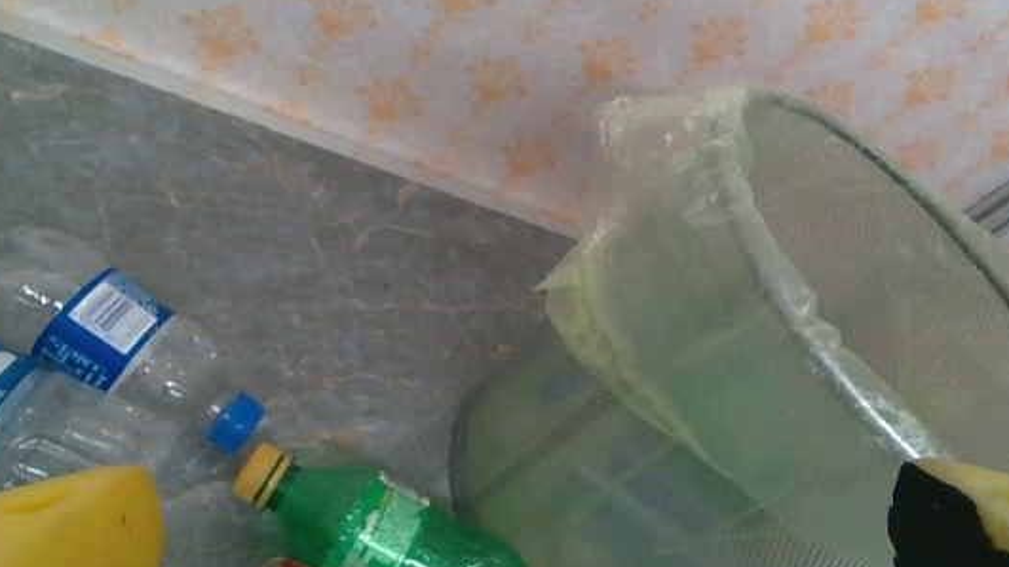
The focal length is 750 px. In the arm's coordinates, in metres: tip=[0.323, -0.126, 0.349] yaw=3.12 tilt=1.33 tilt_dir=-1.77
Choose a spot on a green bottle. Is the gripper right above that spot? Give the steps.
Green bottle: pixel (388, 537)
Spot straight below the gripper: below the picture
Gap right in the picture ~ 0.104 m
Gap up in the picture ~ 0.123 m
Picture right, in the arm's axes = (cos(yaw), sin(yaw)) = (cos(3.12), sin(3.12)) = (-1.000, 0.022)
Picture up, in the arm's axes = (-sin(yaw), cos(yaw)) = (-0.022, -1.000)
Move = gap right * picture right + gap up * picture up = 0.104 * (-1.000, 0.022) + 0.123 * (-0.022, -1.000) = (-0.107, -0.121) m
Target = tip + move = (0.323, -0.126) + (-0.107, -0.121) = (0.216, -0.247) m
Length of the move = sqrt((-0.107)**2 + (-0.121)**2) = 0.162 m
Lined up (within 0.02 m)? 0.162 >= 0.02, so no
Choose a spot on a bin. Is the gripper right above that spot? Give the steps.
Bin: pixel (768, 394)
Spot straight below the gripper: below the picture
Gap right in the picture ~ 0.163 m
Gap up in the picture ~ 0.120 m
Picture right, in the arm's axes = (cos(yaw), sin(yaw)) = (cos(3.12), sin(3.12)) = (-1.000, 0.022)
Picture up, in the arm's axes = (-sin(yaw), cos(yaw)) = (-0.022, -1.000)
Move = gap right * picture right + gap up * picture up = 0.163 * (-1.000, 0.022) + 0.120 * (-0.022, -1.000) = (-0.166, -0.116) m
Target = tip + move = (0.323, -0.126) + (-0.166, -0.116) = (0.157, -0.242) m
Length of the move = sqrt((-0.166)**2 + (-0.116)**2) = 0.203 m
Lined up (within 0.02 m)? 0.203 >= 0.02, so no
